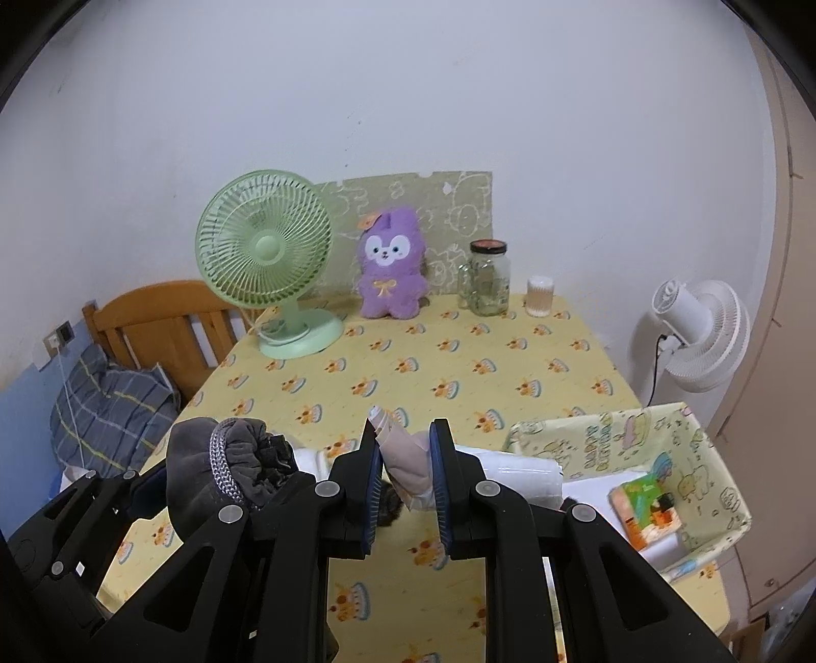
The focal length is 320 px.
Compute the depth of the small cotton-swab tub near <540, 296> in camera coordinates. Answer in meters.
about 0.575 meters

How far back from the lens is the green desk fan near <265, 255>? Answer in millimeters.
about 399 millimeters

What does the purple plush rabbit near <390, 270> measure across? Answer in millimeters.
about 122 millimeters

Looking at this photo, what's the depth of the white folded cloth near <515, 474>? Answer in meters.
about 0.102 meters

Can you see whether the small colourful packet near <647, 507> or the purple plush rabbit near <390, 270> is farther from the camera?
the purple plush rabbit

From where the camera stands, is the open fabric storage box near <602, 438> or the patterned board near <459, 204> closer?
the open fabric storage box

